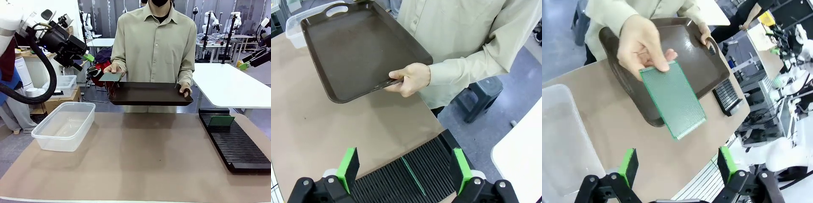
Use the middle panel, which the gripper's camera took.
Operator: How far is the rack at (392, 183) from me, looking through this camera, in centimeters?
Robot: 45.7
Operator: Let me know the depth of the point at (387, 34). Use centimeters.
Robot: 54.0
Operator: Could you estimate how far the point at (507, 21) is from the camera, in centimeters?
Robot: 36.3
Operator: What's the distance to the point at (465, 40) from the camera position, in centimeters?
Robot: 45.6
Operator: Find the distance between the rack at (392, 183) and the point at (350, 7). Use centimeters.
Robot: 63.4
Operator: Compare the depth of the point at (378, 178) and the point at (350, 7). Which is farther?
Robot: point at (350, 7)
